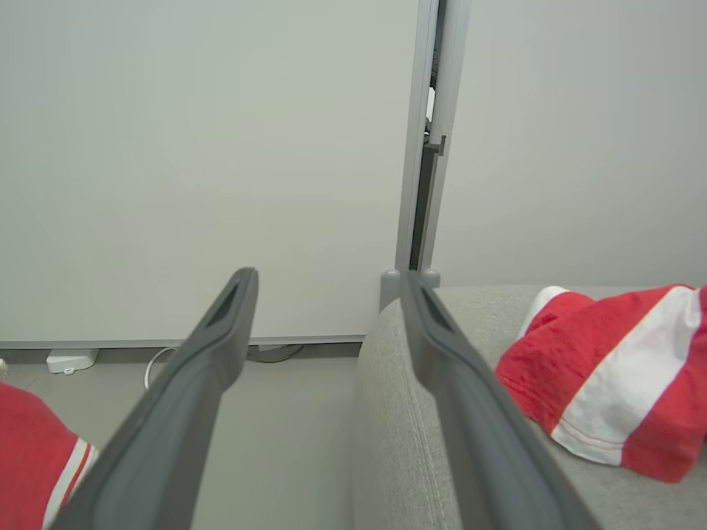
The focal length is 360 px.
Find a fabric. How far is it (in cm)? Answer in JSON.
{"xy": [644, 370], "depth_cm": 21.4}
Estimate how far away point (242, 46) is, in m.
0.547
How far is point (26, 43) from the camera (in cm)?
52.8
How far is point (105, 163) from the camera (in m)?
0.614
